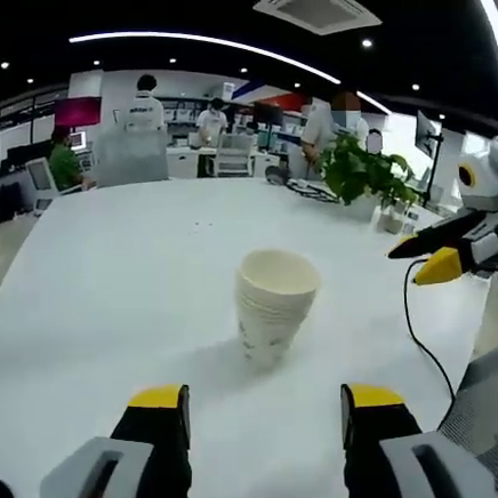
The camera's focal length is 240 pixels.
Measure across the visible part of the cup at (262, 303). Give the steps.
Real size ≈ 6.4 cm
Edge pixels: (236, 292), (302, 321)
Size in pixels = √((302 - 236)² + (321 - 292)²) = 72 px
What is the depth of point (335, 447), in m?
0.180
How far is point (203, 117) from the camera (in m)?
3.467
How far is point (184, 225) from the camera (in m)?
0.559
